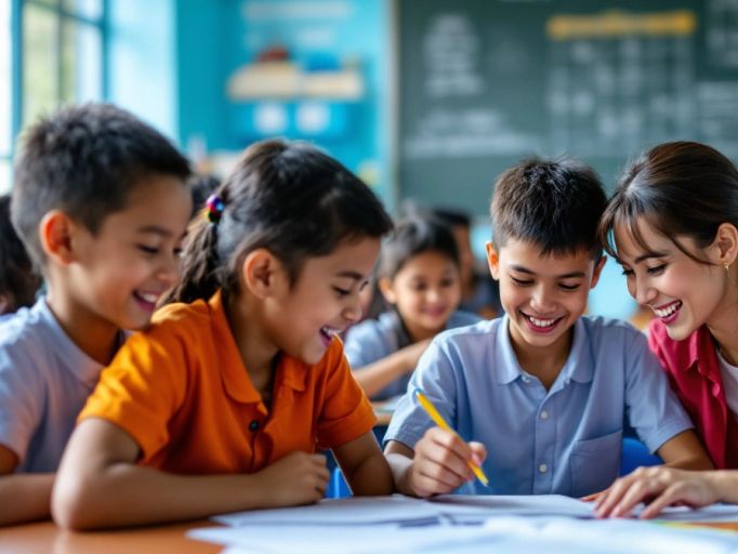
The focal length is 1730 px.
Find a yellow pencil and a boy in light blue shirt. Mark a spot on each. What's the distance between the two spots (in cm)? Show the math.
Yellow pencil: at (446, 426), depth ≈ 180.1 cm
Boy in light blue shirt: at (538, 363), depth ≈ 215.3 cm
Difference in the image plane ≈ 10.5 cm
Depth difference = 215.3 - 180.1 = 35.2 cm
Straight-line distance = √(difference in the image plane² + depth difference²) = √(10.5² + 35.2²) = 36.7 cm
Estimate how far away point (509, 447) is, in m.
2.129
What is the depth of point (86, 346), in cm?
171.8
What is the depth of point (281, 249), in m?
1.754
